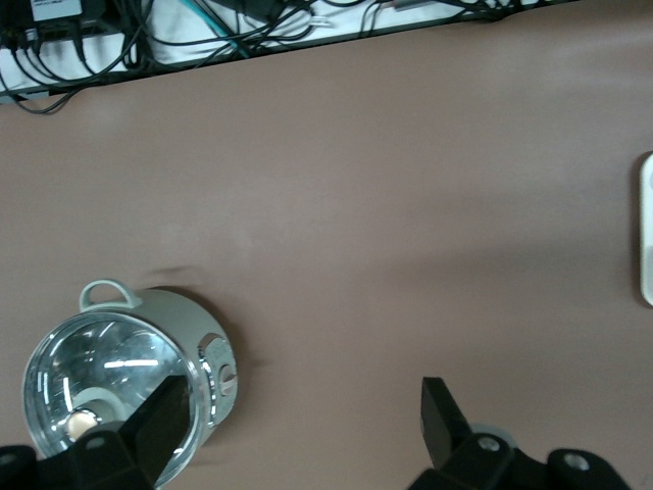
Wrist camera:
depth reading for pixel x=201, y=80: 58.6 cm.
distance camera to pixel x=524, y=411: 58.3 cm.
pixel x=202, y=336 z distance from camera: 53.0 cm.
pixel x=524, y=411–pixel x=546, y=348 distance: 10.1 cm.
pixel x=401, y=22 z distance from camera: 56.0 cm.
range to pixel x=546, y=348: 57.2 cm.
range pixel x=202, y=336 to pixel x=638, y=185: 63.1 cm.
